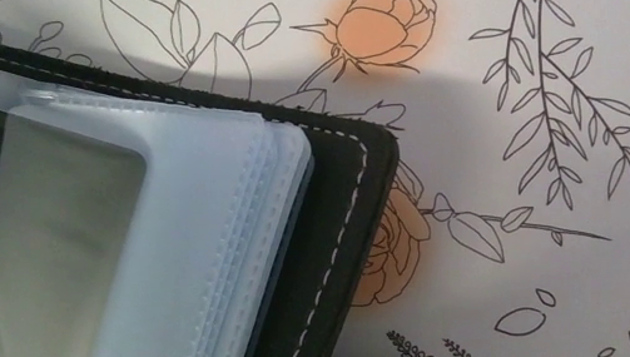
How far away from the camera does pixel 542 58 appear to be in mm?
92

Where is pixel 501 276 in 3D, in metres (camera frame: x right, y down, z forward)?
(0.033, 0.017, 0.092)

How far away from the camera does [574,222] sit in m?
0.088

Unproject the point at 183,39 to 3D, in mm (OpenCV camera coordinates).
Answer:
(-26, -28, 114)

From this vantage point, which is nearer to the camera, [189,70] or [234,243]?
[234,243]

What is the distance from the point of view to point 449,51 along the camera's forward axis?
9.7 cm

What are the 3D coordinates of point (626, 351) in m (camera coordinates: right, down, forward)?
(0.054, 0.030, 0.084)

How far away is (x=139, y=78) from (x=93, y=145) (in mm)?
25

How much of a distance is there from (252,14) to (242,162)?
41 mm

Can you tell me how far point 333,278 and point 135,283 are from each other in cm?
3.0

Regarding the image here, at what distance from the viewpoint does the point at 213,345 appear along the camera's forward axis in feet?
0.271

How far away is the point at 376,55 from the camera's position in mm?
102

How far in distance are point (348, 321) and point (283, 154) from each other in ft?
0.121

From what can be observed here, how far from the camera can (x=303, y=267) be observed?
8.3cm

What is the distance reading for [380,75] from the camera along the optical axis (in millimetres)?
101

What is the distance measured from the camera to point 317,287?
8.2 centimetres

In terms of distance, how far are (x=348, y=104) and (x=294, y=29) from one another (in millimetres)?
18

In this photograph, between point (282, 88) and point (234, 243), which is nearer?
point (234, 243)

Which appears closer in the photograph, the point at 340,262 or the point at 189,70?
the point at 340,262

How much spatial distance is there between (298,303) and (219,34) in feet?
0.189

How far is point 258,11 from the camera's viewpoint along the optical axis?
0.109m
